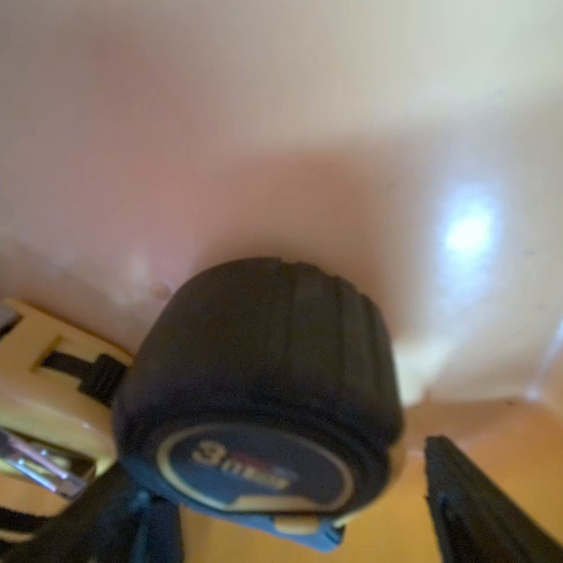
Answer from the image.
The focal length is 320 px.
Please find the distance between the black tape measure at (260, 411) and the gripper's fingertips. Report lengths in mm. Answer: It measures 51 mm.
